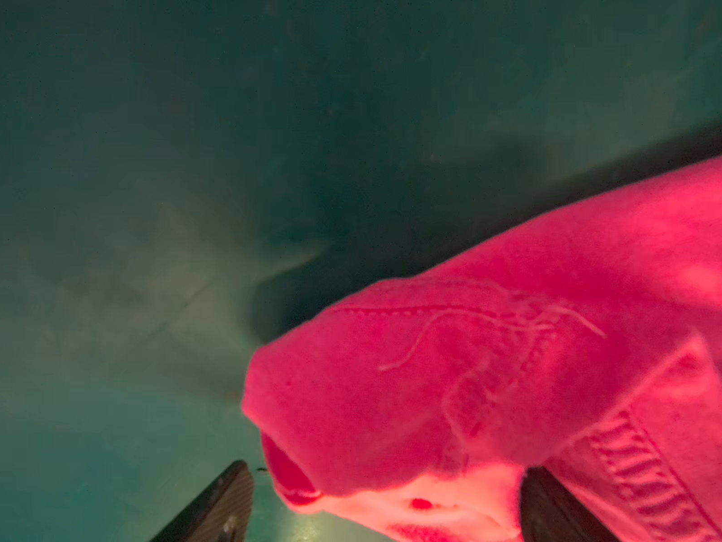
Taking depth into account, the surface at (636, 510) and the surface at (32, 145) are 168 mm apart.
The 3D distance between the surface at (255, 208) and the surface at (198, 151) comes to 16 mm.
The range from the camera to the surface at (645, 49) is 63 mm.
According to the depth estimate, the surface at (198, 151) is 71 mm from the camera.
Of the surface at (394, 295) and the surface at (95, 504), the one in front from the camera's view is the surface at (394, 295).
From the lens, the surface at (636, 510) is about 74 mm away.
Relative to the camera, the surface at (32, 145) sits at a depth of 70 mm.
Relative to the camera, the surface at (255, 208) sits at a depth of 77 mm.
